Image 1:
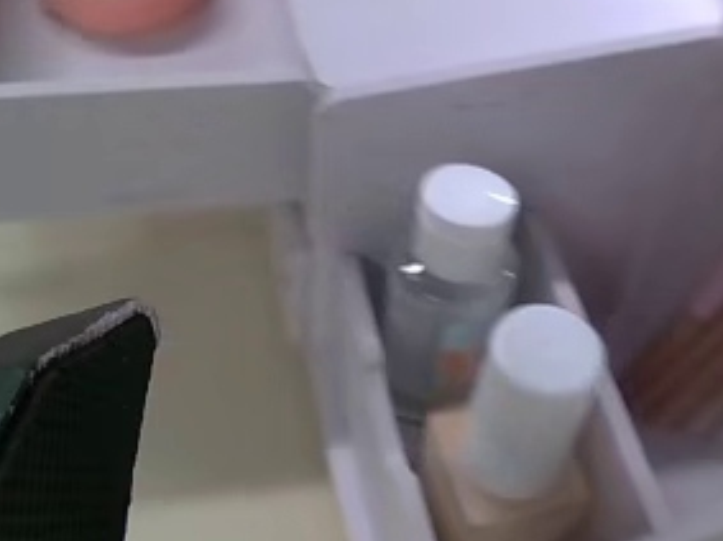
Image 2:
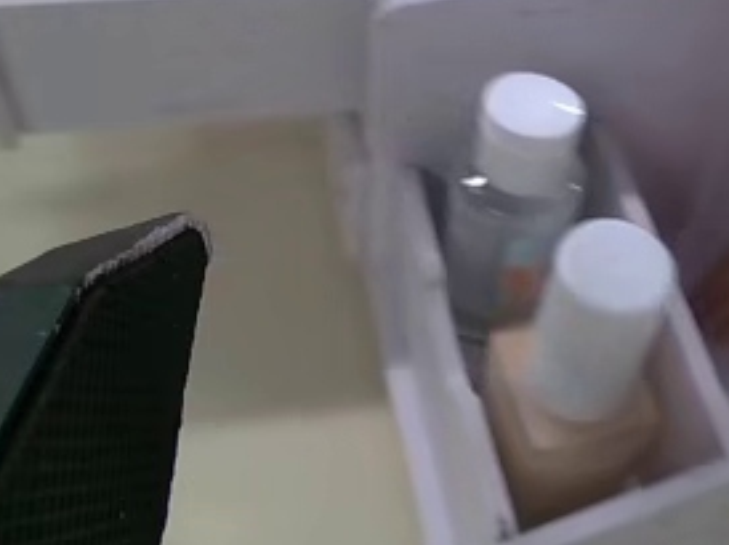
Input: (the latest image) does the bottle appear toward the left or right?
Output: right
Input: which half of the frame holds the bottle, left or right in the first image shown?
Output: right
